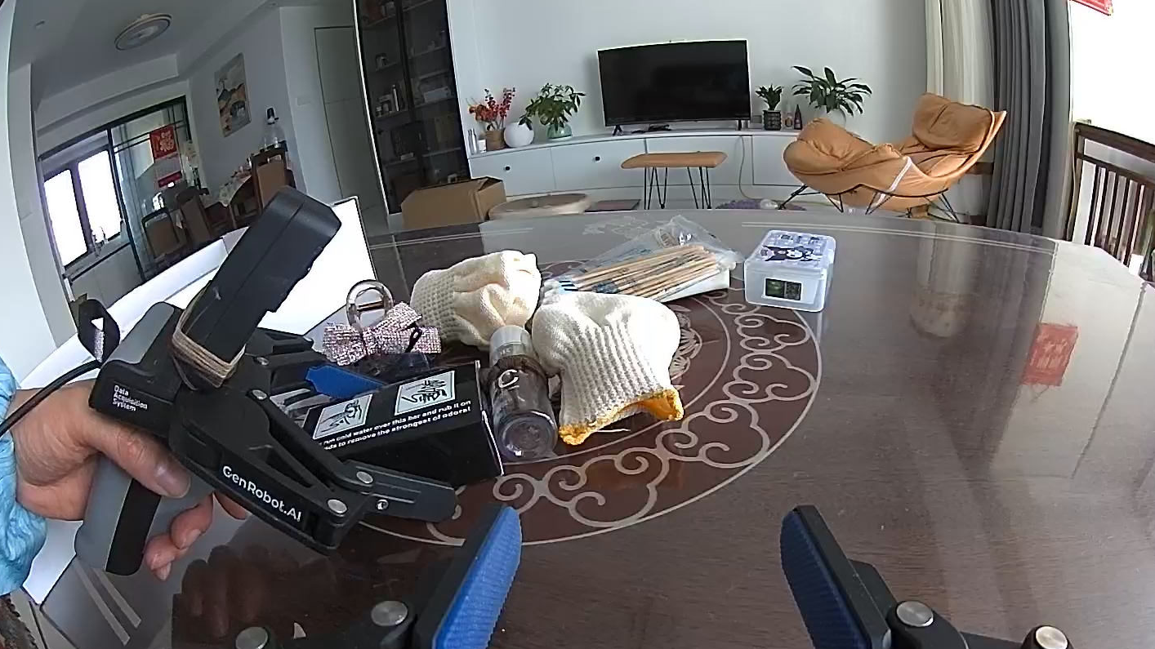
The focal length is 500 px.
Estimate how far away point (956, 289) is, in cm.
36.5
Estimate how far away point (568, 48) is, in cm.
258.1
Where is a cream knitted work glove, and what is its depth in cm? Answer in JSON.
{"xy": [612, 348], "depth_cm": 24.2}
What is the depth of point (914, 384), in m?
0.26
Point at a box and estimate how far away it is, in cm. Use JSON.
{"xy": [466, 201], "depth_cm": 272.9}
